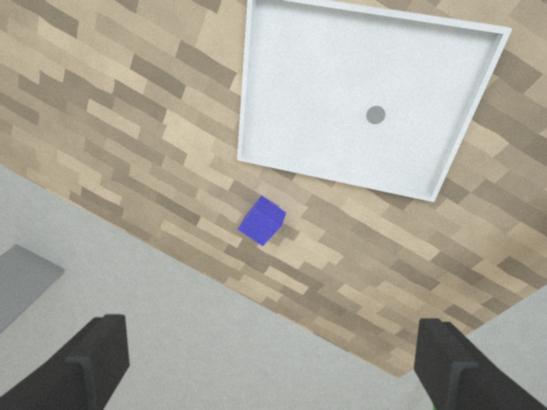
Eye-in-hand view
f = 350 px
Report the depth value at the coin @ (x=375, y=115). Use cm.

36.7 cm

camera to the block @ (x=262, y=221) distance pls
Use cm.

44.2 cm

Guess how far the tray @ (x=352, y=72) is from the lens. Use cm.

35.2 cm

